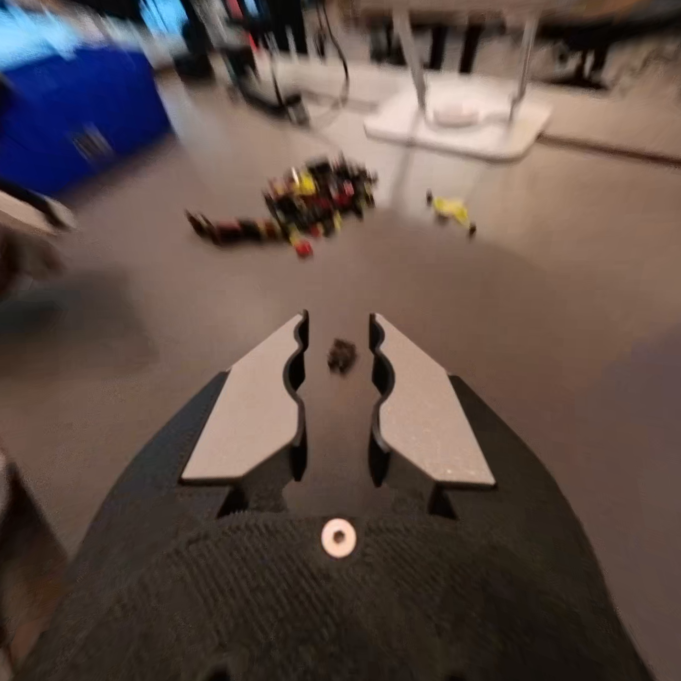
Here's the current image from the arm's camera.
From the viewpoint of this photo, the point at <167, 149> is 446 mm away.
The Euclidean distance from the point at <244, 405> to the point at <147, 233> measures 343 mm.
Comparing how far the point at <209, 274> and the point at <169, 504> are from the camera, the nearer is the point at <169, 504>.
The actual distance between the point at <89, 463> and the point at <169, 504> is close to 190 mm.
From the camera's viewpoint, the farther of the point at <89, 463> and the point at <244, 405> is the point at <89, 463>.
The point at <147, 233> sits 326 mm from the camera.
